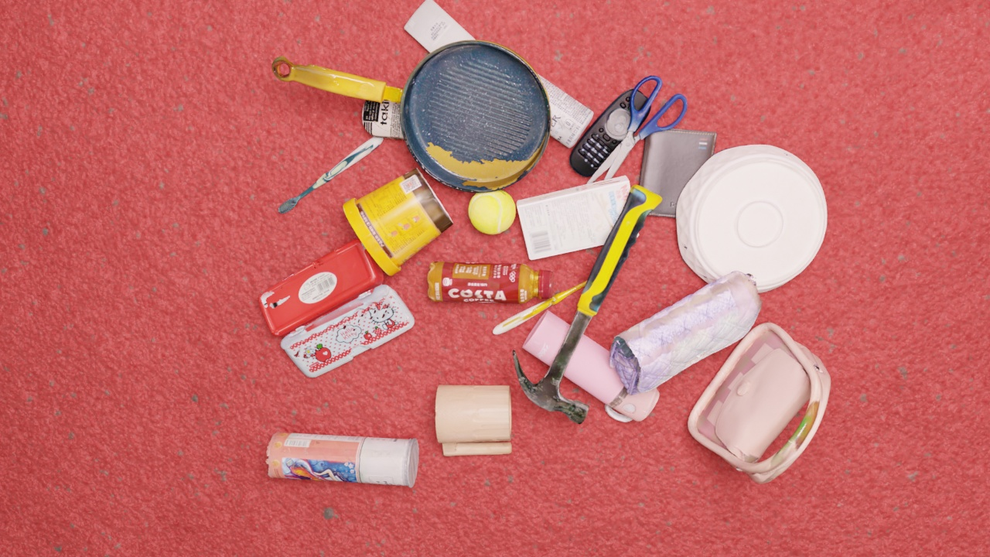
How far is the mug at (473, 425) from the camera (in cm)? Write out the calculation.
Edge pixels: (434, 420), (511, 420)
Actual span ≈ 11.2 cm
Span in pixels = 511 − 434 = 77 px
Focal length ≈ 710 px
Depth = focal length × actual span ÷ span in pixels = 710 × 11.2 ÷ 77 = 103.3 cm
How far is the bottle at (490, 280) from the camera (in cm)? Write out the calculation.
Edge pixels: (426, 279), (552, 283)
Actual span ≈ 17.7 cm
Span in pixels = √((552 − 426)² + (283 − 279)²) = 126 px
Depth = focal length × actual span ÷ span in pixels = 710 × 17.7 ÷ 126 = 99.7 cm
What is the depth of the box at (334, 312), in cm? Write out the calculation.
Edge pixels: (281, 348), (389, 286)
Actual span ≈ 18.0 cm
Span in pixels = √((389 − 281)² + (348 − 286)²) = 125 px
Depth = focal length × actual span ÷ span in pixels = 710 × 18.0 ÷ 125 = 102.2 cm
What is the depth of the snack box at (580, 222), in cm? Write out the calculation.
Edge pixels: (517, 212), (631, 185)
Actual span ≈ 16.2 cm
Span in pixels = √((631 − 517)² + (212 − 185)²) = 117 px
Depth = focal length × actual span ÷ span in pixels = 710 × 16.2 ÷ 117 = 98.3 cm
